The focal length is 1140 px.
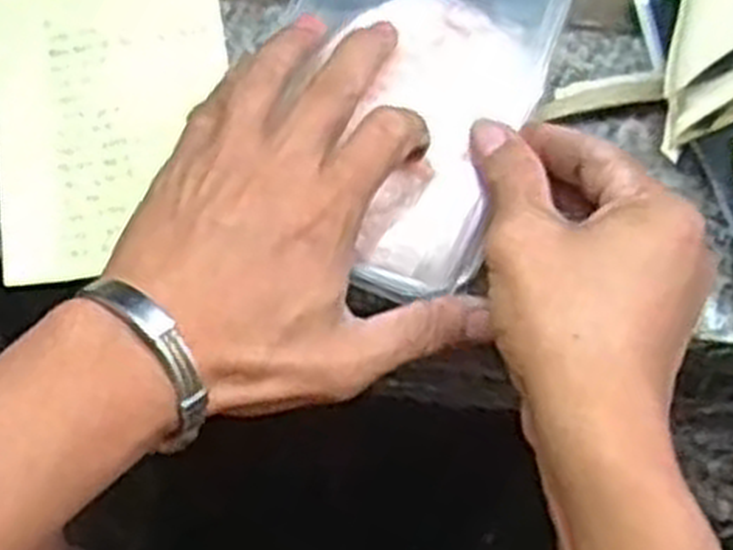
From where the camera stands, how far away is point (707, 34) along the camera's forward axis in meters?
0.504

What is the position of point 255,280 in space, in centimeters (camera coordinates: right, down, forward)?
(-4.2, 0.2, 42.3)

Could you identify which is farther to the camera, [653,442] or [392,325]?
[392,325]

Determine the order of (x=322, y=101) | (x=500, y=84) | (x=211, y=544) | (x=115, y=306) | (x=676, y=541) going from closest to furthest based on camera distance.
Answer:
(x=676, y=541), (x=115, y=306), (x=322, y=101), (x=500, y=84), (x=211, y=544)

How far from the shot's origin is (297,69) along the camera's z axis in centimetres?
48.2

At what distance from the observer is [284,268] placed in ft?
1.402

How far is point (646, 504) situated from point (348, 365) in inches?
4.77

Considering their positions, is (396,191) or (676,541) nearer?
(676,541)

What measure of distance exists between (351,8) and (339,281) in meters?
0.146

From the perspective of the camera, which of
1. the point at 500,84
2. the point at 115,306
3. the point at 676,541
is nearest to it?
the point at 676,541

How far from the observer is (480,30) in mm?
510

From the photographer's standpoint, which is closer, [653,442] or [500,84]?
[653,442]

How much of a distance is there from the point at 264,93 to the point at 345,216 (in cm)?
6.5

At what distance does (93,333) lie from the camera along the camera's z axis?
15.70 inches

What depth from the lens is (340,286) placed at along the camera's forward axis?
438mm

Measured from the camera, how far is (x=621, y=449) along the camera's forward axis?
38.2cm

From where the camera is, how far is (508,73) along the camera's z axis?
50.7 centimetres

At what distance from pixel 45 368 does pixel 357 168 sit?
140 millimetres

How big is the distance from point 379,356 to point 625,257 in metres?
0.099

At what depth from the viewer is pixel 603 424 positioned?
0.386 m

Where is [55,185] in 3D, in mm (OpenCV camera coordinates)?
(-148, -43, 532)

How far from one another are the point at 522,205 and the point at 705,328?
128 millimetres

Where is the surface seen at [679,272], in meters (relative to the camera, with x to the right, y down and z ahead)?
(0.111, -0.001, 0.413)
